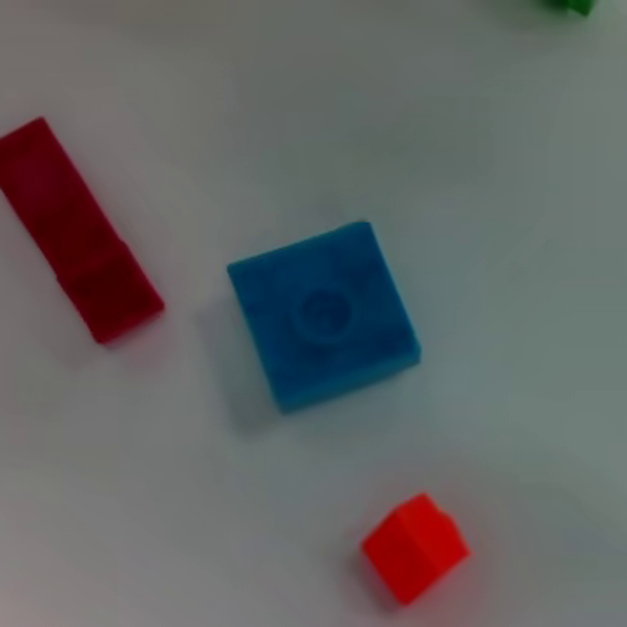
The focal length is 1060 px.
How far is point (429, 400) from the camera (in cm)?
22.9
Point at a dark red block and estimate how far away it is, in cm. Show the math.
Location: (72, 228)
Edge pixels: (9, 134), (135, 329)
Apparent span = √((135 - 9)² + (329 - 134)²) = 232 px
True span ≈ 5.1 cm
Distance from the camera = focal length × true span / apparent span = 1060 × 5.1 / 232 = 23.3 cm
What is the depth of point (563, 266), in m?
0.24
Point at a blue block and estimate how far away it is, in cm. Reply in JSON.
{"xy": [323, 313], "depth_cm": 22.2}
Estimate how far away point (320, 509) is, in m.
0.22
